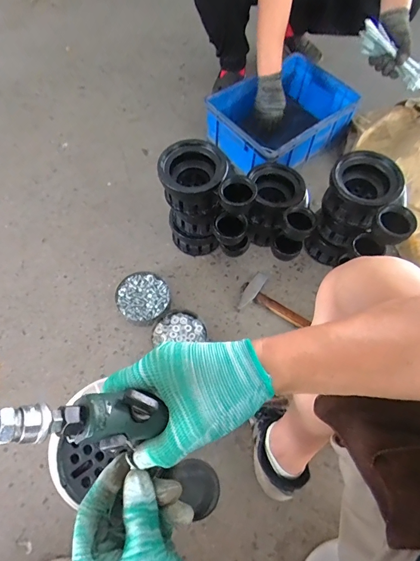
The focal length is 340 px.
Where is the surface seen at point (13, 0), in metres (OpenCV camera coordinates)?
(-0.764, -1.089, 1.328)

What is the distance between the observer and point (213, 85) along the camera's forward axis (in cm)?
117.1

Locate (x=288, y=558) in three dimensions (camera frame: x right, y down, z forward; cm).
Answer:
(14.7, 52.0, 63.8)

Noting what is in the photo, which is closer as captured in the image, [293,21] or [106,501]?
[106,501]

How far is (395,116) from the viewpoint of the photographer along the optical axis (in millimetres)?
1034

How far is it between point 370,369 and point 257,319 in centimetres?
56.7

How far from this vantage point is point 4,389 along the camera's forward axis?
0.73m

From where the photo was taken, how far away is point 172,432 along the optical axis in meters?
0.26

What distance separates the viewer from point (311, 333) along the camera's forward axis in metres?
0.28

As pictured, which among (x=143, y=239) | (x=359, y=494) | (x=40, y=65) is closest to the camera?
(x=359, y=494)

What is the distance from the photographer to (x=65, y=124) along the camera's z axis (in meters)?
1.10

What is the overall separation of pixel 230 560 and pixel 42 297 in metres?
0.70

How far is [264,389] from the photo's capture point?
26.5cm

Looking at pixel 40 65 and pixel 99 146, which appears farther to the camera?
pixel 40 65

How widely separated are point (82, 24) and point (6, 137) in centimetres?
65.7

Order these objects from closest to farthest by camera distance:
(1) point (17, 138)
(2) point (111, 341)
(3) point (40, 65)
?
(2) point (111, 341) → (1) point (17, 138) → (3) point (40, 65)

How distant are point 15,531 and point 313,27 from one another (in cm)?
154.3

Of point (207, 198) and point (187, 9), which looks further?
point (187, 9)

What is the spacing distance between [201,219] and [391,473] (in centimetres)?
57.7

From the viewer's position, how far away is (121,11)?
137.4 centimetres

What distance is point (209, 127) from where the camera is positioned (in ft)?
3.36

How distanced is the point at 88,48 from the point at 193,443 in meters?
1.52

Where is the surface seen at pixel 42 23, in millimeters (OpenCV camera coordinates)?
(-660, -1012, 1341)
